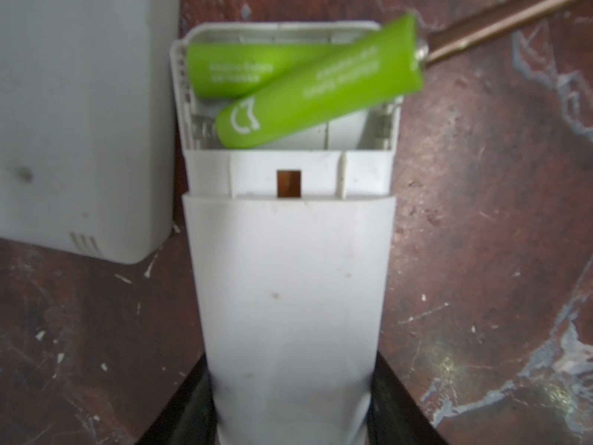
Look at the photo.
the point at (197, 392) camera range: 3in
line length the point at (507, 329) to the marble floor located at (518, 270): 1in
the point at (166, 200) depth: 3in
